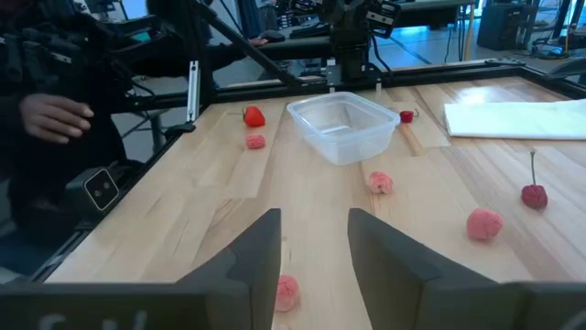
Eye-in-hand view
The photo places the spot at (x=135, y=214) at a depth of 37.7 centimetres.
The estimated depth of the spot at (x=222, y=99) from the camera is 75.5 centimetres.
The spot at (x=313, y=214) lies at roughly 33.5 centimetres from the camera.
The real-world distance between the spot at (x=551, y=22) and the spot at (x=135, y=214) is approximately 484.8 centimetres.
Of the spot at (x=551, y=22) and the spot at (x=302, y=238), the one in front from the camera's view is the spot at (x=302, y=238).
